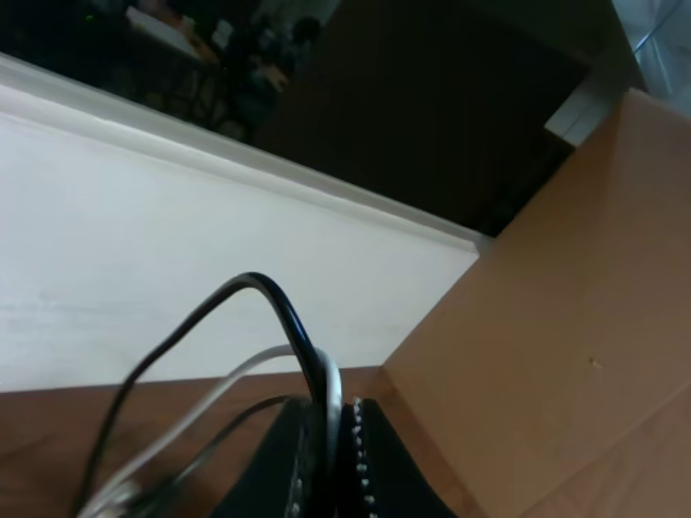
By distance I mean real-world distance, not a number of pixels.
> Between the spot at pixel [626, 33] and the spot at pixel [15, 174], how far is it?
982 millimetres
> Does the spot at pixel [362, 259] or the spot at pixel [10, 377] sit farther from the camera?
the spot at pixel [362, 259]
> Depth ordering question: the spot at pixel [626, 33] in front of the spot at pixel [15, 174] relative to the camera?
no
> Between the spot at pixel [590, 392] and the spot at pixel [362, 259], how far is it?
481 millimetres
